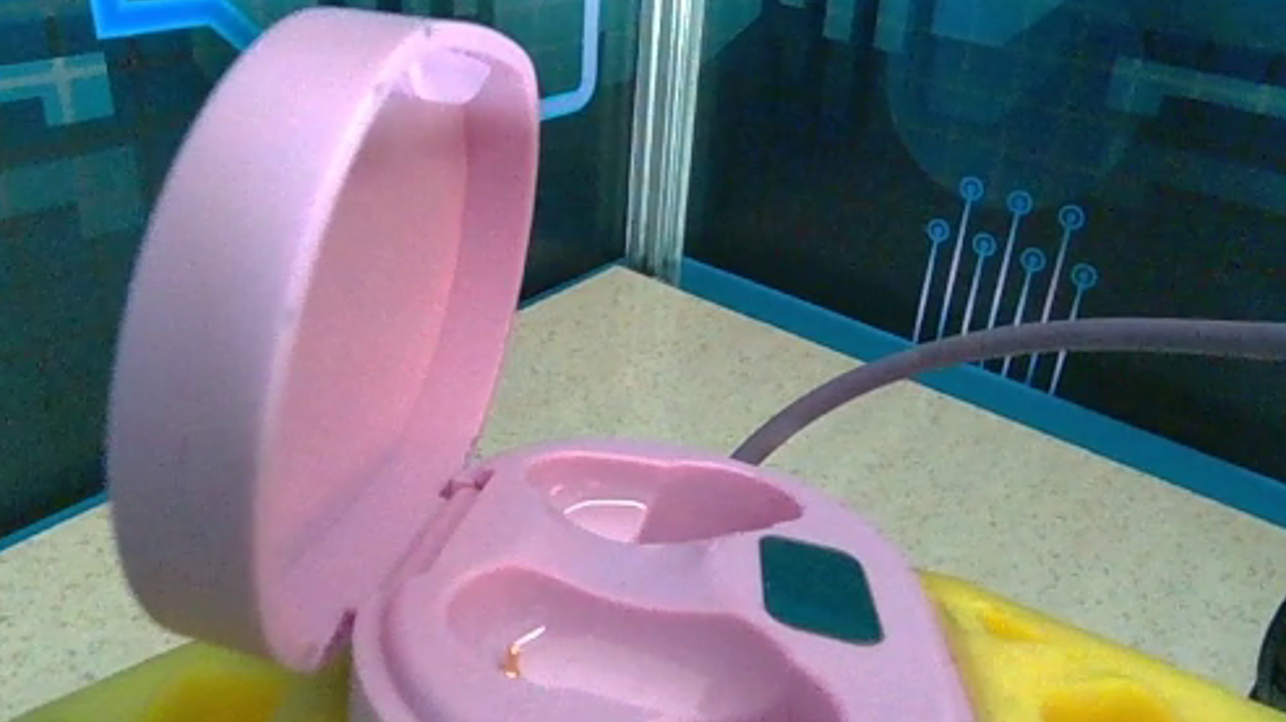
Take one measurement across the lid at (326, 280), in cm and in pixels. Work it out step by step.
True span ≈ 3.6 cm
Opposite edges: (229, 645), (398, 15)
Apparent span = √((398 - 229)² + (645 - 15)²) = 652 px
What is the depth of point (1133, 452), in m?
0.692
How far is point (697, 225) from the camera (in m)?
0.913
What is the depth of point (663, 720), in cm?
6.1
